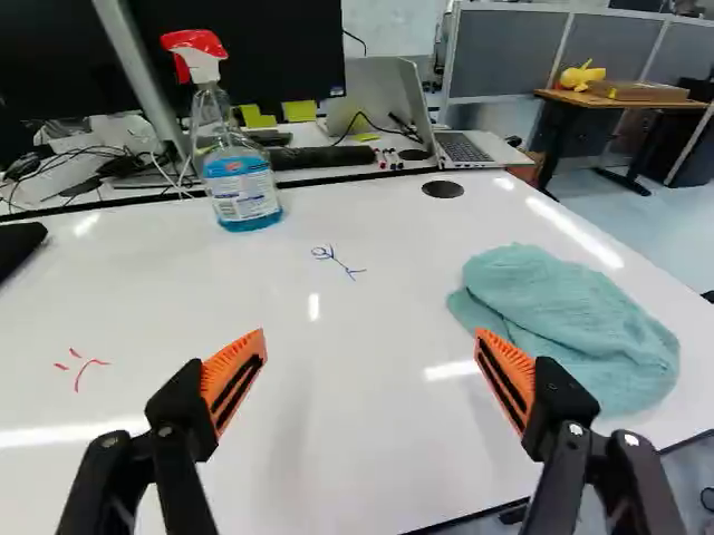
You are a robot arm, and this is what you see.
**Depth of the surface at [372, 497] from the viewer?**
The camera is 19 cm from the surface at [372, 497].

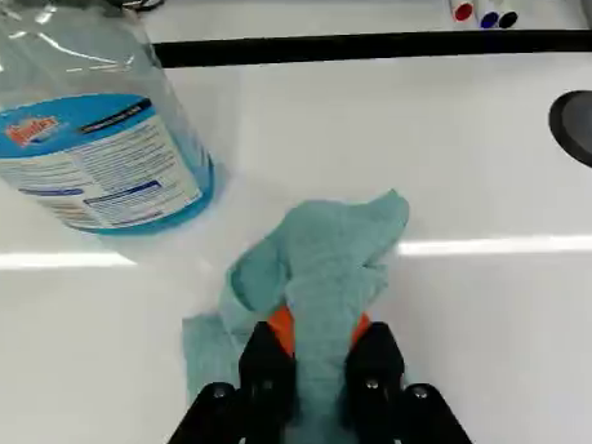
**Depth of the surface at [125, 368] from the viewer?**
The camera is 20 cm from the surface at [125, 368].

